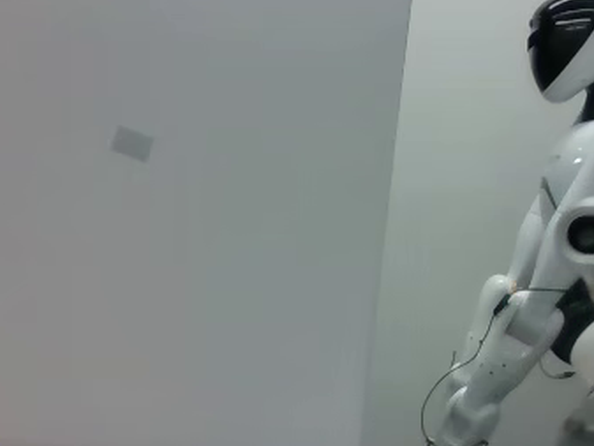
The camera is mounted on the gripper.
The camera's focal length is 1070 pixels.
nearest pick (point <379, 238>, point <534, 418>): Point <379, 238>.
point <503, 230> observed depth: 8.5 ft.
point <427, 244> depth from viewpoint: 8.6 ft.
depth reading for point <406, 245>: 8.6 ft.
